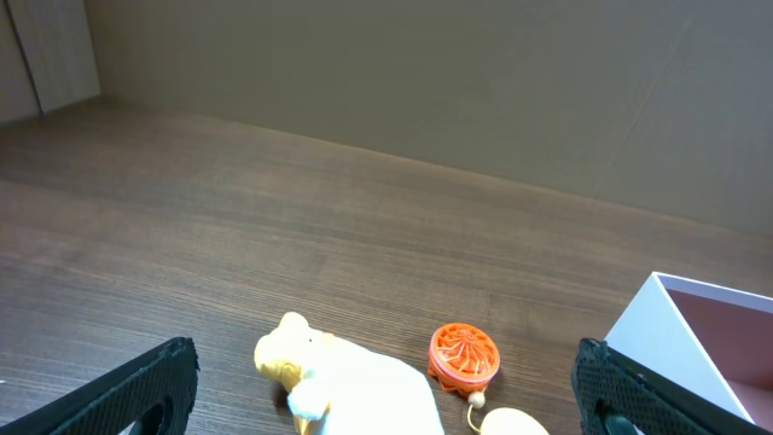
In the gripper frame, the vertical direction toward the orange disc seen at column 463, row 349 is down.
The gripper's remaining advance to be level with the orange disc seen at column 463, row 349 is 14.6 cm.
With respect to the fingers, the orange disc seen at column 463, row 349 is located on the right.
